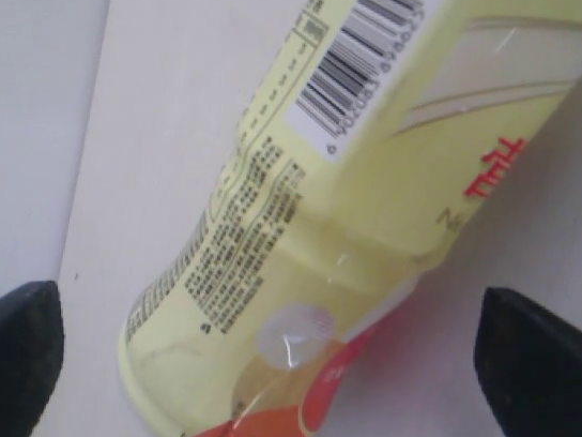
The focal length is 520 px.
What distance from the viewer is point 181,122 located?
21.1 cm

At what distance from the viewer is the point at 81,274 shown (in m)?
0.250

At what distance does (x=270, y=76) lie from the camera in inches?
4.81

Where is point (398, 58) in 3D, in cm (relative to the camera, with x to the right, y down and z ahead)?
(2.0, -3.0, 9.9)

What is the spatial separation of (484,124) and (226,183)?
0.060m

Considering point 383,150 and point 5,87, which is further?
point 5,87

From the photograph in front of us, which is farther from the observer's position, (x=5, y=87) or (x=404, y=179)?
(x=5, y=87)

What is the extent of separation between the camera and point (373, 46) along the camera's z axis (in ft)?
0.335

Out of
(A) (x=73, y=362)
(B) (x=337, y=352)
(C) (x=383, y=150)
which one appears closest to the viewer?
(C) (x=383, y=150)

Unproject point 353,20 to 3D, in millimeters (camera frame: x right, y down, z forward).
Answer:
(13, -40, 106)

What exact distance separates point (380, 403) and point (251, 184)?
0.090m

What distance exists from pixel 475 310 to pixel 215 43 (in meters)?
0.132

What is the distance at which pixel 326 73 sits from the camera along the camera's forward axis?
10.9 cm

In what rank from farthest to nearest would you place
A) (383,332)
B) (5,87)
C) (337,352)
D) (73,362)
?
(73,362) > (5,87) > (383,332) > (337,352)

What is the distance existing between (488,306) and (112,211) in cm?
17.1

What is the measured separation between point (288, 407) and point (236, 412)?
0.013 m

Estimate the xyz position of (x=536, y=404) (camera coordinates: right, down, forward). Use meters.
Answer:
(0.045, 0.034, 0.102)

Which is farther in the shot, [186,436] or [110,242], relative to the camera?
[110,242]

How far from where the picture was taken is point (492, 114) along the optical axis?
103 mm

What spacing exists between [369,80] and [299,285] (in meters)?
0.047

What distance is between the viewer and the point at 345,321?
12.5 cm

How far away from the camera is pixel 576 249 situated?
140mm

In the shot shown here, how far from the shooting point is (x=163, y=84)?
0.706 feet
